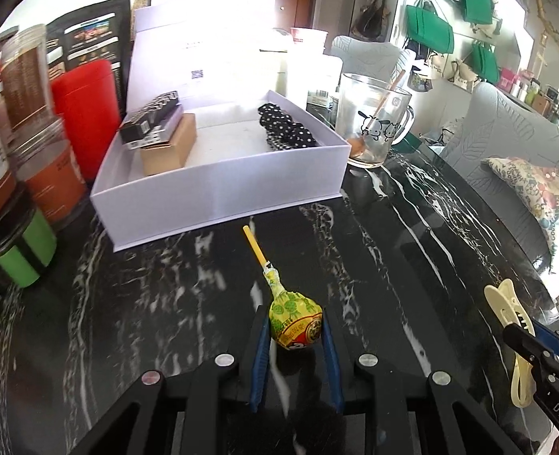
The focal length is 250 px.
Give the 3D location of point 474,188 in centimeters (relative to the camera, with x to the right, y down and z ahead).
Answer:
(43.7, -10.0, 42.4)

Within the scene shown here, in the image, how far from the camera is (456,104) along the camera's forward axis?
1575 mm

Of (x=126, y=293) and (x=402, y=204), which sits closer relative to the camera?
(x=126, y=293)

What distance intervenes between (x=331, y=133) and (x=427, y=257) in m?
0.152

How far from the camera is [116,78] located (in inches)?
10.85

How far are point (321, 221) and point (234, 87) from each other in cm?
26.2

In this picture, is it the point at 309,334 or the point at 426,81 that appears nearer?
the point at 309,334

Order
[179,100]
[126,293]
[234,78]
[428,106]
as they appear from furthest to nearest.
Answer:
[428,106] > [234,78] > [179,100] > [126,293]

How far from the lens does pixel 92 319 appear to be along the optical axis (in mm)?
132

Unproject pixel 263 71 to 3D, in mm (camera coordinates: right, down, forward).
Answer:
(-30, -259, 347)

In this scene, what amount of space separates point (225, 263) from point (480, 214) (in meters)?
0.333

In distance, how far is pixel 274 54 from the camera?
36.7 cm

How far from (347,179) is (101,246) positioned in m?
0.265

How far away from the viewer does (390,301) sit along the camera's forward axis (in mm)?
161

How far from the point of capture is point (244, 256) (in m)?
0.184

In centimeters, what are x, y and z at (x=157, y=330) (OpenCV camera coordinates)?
(-8.1, 6.5, 13.6)

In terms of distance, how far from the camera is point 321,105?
481mm

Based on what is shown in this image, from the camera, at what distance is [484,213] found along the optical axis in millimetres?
263

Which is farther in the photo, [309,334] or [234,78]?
[234,78]

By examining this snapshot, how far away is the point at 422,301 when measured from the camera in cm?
16.1

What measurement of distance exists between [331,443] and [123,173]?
0.302 meters

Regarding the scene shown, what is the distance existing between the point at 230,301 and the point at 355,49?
0.932m

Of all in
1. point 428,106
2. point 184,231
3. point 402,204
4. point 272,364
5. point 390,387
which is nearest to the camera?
point 390,387
